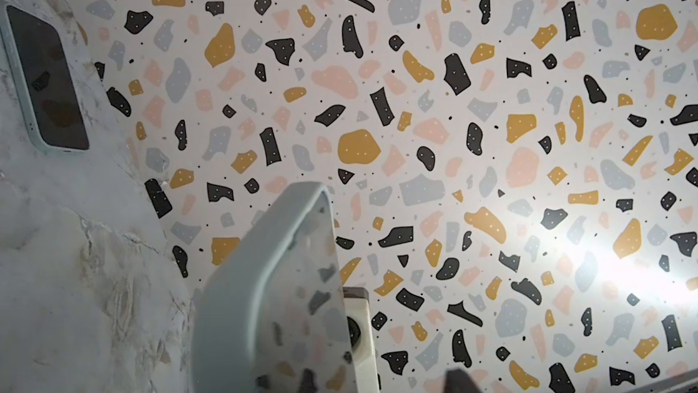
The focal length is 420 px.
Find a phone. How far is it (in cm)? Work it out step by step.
Position in the image: (35, 51)
Edge pixels: (23, 10), (62, 150)
Size in pixels = sqrt((62 - 23)**2 + (150 - 10)**2) = 145 px
Physical size ~ 14.9 cm
Depth = focal length * physical size / size in pixels = 420 * 14.9 / 145 = 43.2 cm
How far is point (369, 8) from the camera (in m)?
0.641
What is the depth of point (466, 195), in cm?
67.8
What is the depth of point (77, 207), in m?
0.444
